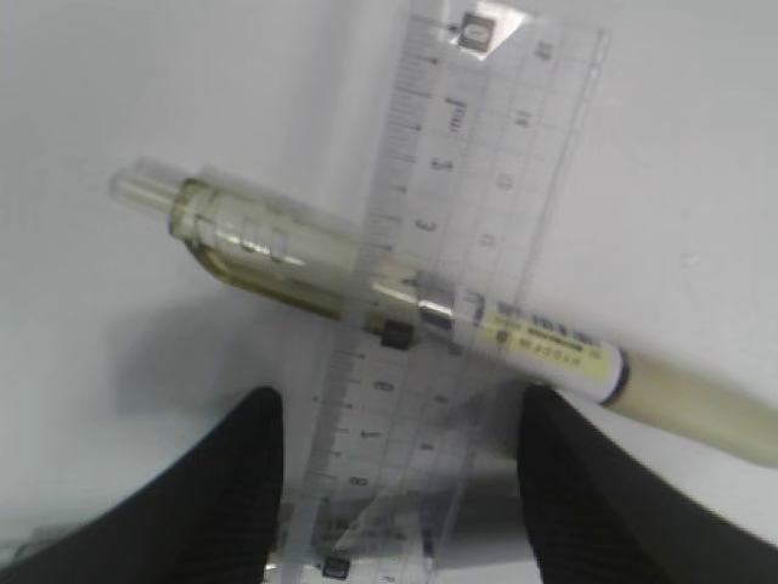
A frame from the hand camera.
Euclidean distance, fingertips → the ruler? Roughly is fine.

7 cm

